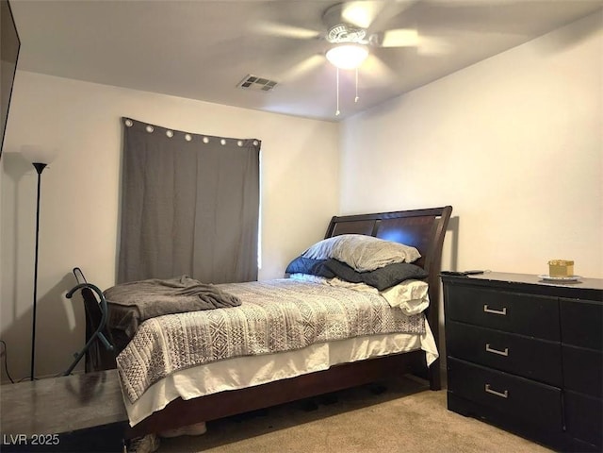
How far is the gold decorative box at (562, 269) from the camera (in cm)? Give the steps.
Edge pixels: (548, 268), (573, 268)
Actual size ≈ 13.5 cm
Size in pixels = 573 - 548 = 25 px
Focal length ≈ 390 px
Depth = focal length * actual size / size in pixels = 390 * 13.5 / 25 = 210.6 cm
